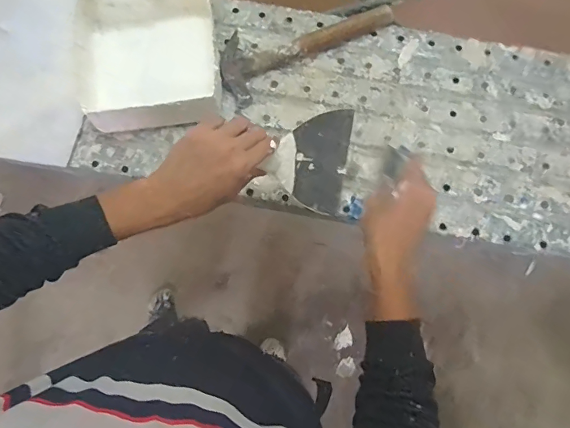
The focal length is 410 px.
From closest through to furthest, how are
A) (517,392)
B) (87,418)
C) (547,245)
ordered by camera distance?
(87,418), (547,245), (517,392)

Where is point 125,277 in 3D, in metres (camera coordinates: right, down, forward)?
(-0.632, 0.250, 1.619)

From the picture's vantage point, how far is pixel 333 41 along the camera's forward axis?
0.74 metres

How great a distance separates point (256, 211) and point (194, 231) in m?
0.26

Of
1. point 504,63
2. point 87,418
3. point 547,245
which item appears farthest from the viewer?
point 504,63

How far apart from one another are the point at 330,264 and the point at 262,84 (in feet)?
3.20

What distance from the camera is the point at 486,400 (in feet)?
4.75

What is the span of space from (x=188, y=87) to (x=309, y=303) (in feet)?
3.34

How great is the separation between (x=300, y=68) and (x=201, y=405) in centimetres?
57.1

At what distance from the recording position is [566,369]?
4.721ft

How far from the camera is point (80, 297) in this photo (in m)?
1.58

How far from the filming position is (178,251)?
164.2cm

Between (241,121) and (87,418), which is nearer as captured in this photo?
(87,418)

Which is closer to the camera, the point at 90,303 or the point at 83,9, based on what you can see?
the point at 83,9

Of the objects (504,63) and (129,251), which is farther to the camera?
(129,251)

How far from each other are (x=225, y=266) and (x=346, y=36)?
43.58 inches

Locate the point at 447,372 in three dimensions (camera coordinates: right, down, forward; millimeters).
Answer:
(593, 581, 1499)

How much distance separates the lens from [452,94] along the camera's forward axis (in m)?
0.72

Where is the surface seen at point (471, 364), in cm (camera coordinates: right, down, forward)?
(67.5, 54.4, 148.3)

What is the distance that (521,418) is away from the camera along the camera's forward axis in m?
1.44

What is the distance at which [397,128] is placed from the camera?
70.3 centimetres

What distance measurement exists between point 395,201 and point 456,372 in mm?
1267

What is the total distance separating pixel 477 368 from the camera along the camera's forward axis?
1.53 metres
